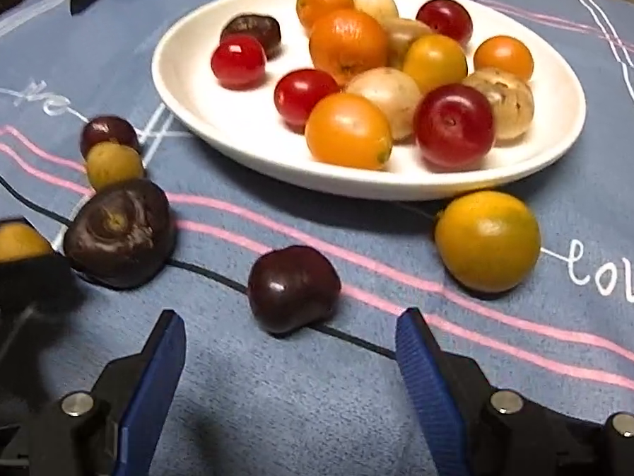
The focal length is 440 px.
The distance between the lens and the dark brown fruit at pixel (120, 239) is 15.8 cm.
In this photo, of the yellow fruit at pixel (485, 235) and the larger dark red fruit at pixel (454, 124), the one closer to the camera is the yellow fruit.
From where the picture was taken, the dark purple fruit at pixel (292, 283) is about 14.1 cm away.
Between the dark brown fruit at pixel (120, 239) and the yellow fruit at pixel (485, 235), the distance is 13.5 cm.
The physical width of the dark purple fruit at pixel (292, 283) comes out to 3.1 cm.
